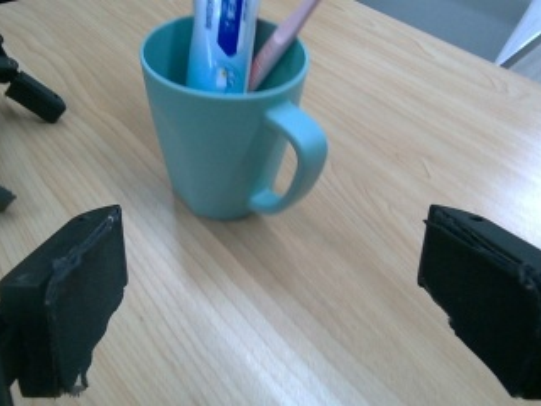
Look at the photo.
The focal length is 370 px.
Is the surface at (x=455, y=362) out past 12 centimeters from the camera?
yes
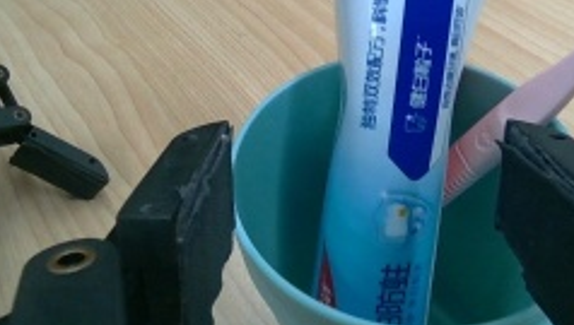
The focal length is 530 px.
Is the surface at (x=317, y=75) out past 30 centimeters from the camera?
no
